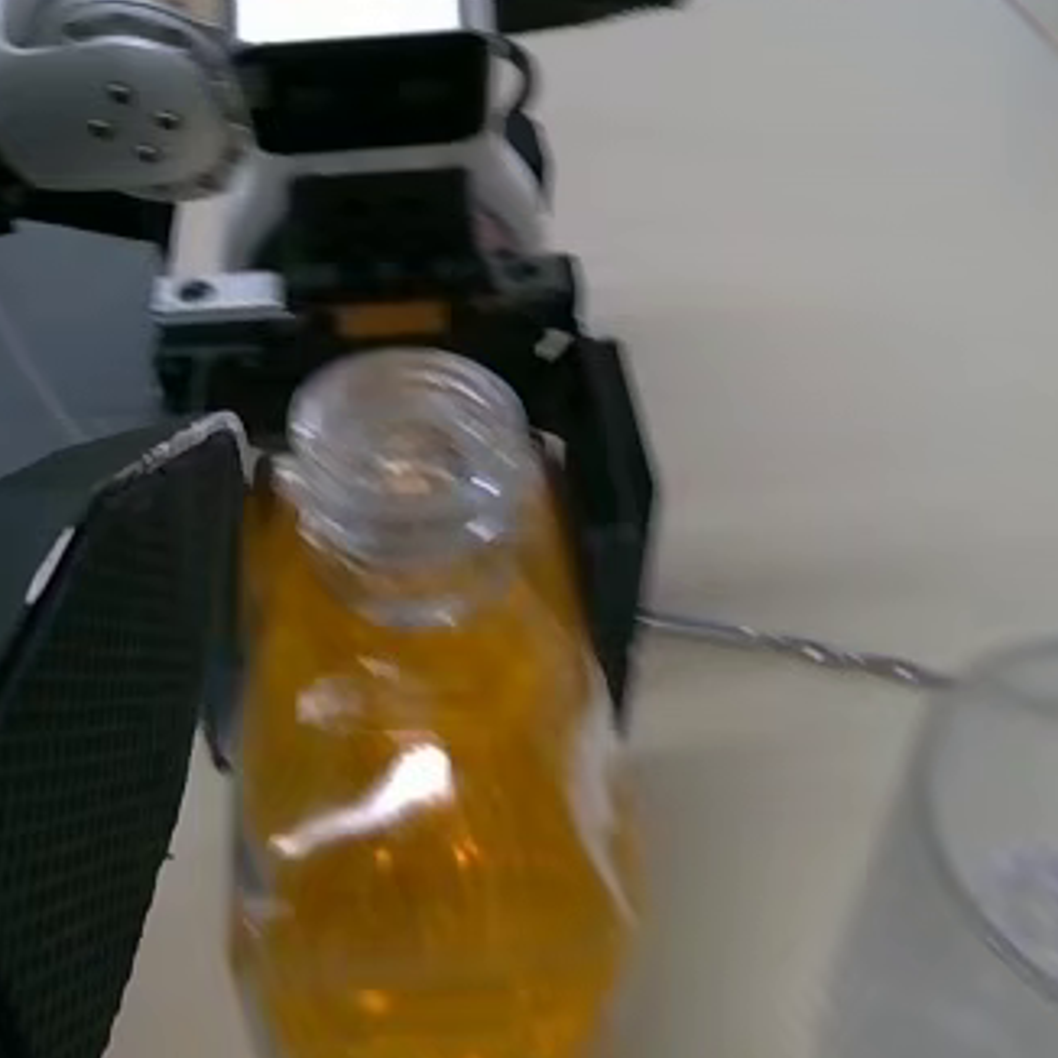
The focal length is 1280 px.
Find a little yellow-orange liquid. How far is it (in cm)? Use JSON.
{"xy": [436, 845], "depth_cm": 14.6}
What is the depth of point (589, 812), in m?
0.154
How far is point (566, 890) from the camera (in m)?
0.150
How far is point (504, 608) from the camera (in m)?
0.156
